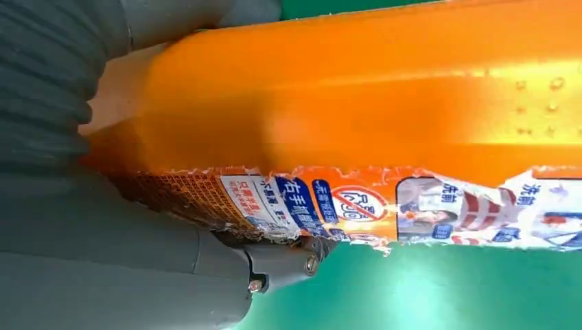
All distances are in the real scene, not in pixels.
* **direct distance the point at (530, 316)–the point at (537, 302):** 0.014 metres
* **the point at (530, 316) z distance from camera:** 0.163 metres
* **camera-to-point at (537, 302) distance:** 0.155 metres
* **depth reading for the point at (505, 308):** 0.164 metres
